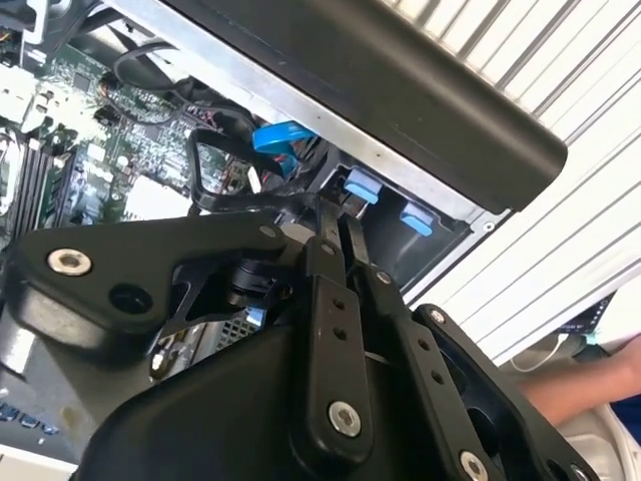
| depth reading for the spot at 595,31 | 10.9 in |
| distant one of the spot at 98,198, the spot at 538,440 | The spot at 98,198 |
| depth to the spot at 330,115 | 6.0 in |
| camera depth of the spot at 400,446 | 2.7 in |
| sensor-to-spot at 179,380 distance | 2.5 in |
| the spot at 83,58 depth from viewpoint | 11.3 in |
